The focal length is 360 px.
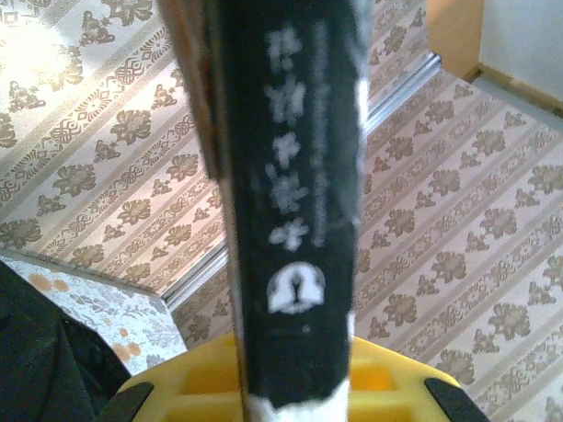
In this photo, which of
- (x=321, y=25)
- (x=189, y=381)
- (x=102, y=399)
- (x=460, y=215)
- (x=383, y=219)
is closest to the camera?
(x=321, y=25)

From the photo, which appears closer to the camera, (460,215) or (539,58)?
(460,215)

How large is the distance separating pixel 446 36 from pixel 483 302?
194.2 centimetres

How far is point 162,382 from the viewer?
0.064 metres

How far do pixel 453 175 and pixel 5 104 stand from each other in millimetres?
837

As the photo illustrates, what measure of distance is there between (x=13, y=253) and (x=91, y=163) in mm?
209

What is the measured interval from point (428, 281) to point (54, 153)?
0.731m

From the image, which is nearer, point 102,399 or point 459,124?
point 102,399

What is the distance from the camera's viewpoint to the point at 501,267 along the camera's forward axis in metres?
0.704

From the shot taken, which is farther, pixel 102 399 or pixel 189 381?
pixel 102 399

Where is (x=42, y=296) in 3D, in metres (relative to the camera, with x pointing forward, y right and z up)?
(0.444, -0.299, -0.107)

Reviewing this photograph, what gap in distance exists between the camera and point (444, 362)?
67.9 centimetres

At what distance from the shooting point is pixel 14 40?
445mm

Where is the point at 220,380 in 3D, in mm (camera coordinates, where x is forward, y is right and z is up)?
(73, -12, -35)

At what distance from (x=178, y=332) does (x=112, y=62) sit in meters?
0.602

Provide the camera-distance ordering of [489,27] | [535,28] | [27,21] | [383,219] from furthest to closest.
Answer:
[489,27] → [535,28] → [383,219] → [27,21]

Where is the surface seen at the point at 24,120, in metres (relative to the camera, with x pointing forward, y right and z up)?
(0.507, -0.368, 0.129)

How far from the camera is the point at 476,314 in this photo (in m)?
0.690

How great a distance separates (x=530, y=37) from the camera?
1.976 meters

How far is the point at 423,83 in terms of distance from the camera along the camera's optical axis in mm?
929

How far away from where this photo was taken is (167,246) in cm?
85.2

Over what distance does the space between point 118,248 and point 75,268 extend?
0.088 meters

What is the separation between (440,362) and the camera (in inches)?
26.88
